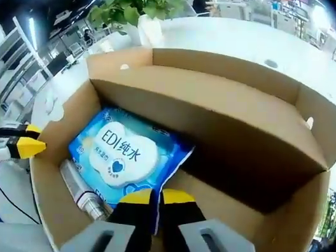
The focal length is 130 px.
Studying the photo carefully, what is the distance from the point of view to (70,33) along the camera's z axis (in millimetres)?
3680

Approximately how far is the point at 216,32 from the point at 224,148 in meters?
0.53

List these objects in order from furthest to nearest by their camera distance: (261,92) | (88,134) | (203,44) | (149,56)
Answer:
(203,44) > (149,56) > (88,134) > (261,92)

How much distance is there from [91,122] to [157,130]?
0.400 feet

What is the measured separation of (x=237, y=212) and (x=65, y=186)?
224mm

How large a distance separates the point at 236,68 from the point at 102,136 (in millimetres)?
228

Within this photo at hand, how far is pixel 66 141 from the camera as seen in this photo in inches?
6.71

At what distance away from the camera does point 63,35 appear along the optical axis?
11.565 ft

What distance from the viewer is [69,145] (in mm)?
175

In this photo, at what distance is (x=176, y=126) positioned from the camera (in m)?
0.12

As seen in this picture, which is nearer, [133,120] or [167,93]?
[167,93]

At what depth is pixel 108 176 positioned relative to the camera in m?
0.14

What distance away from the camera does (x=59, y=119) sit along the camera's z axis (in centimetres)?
15.4

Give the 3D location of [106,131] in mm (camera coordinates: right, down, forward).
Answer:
(-87, 7, 176)

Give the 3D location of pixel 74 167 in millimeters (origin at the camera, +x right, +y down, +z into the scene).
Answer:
(-141, 62, 162)

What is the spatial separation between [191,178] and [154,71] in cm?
16.1

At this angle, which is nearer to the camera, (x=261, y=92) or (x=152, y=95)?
(x=152, y=95)

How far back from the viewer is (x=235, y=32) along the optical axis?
15.58 inches

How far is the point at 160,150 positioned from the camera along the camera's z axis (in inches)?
5.46

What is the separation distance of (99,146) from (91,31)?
6600 millimetres

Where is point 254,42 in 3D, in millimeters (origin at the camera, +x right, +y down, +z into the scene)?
(301, -282, 317)

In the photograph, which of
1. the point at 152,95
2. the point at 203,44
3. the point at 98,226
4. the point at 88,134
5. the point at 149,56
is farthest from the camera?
the point at 203,44

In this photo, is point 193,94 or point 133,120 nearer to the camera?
point 193,94
